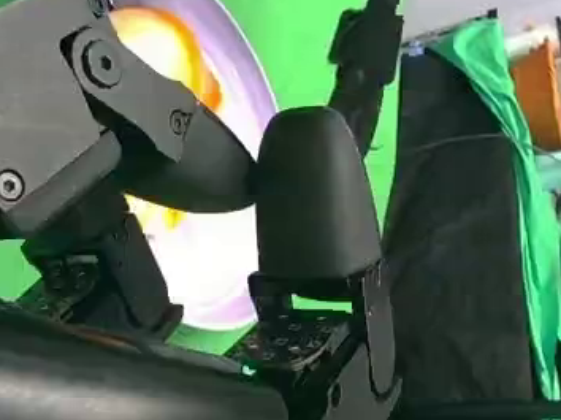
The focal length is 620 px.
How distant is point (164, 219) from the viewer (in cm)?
30.1

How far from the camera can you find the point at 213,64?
36.5 centimetres

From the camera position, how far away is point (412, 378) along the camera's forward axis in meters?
1.032

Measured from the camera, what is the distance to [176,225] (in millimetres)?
310

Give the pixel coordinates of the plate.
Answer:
(202,254)
